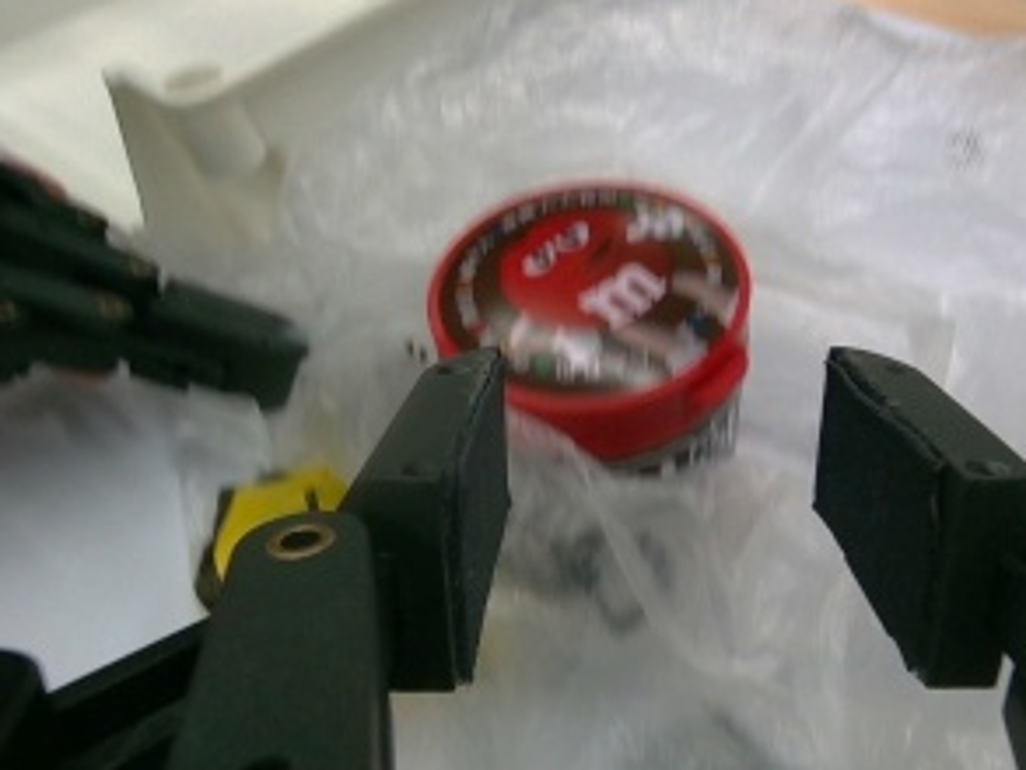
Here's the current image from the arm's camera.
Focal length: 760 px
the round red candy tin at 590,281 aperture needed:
6 centimeters
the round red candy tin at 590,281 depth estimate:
15 centimeters
